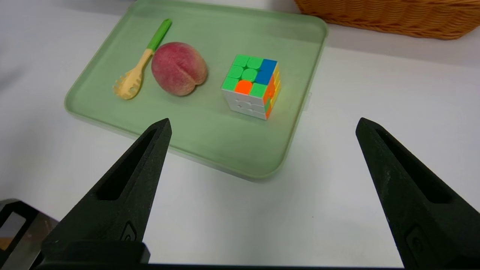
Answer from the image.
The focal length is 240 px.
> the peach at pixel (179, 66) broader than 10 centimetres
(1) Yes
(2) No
(2)
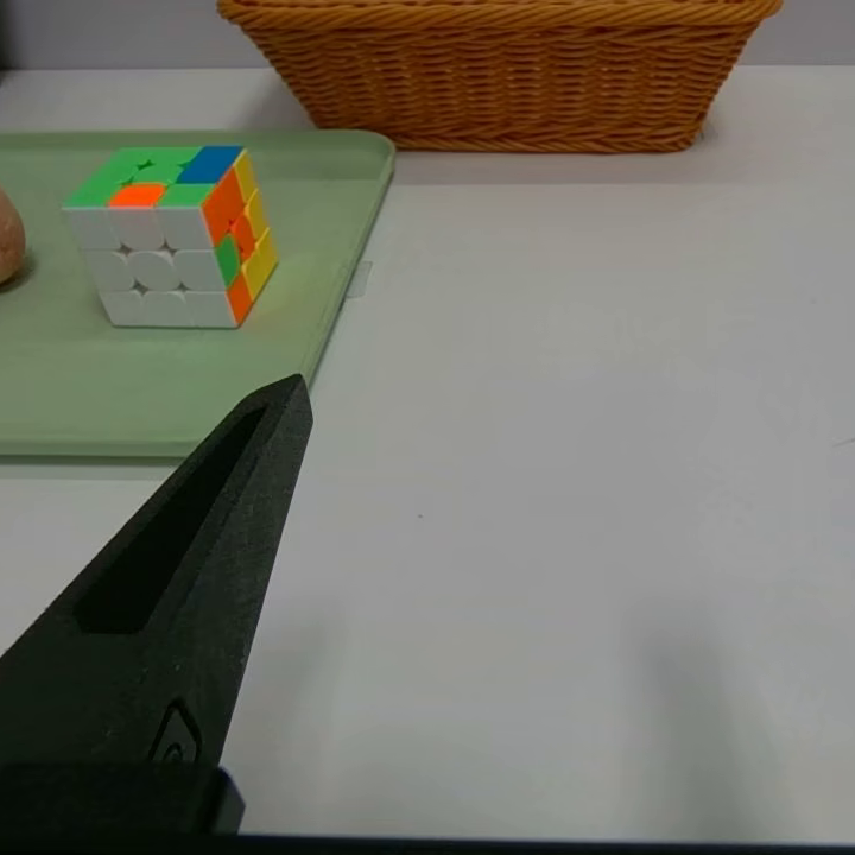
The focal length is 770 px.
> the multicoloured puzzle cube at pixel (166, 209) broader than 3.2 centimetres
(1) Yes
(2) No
(1)
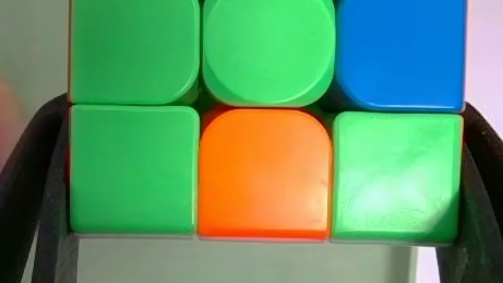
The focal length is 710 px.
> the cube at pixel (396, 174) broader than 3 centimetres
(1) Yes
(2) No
(2)
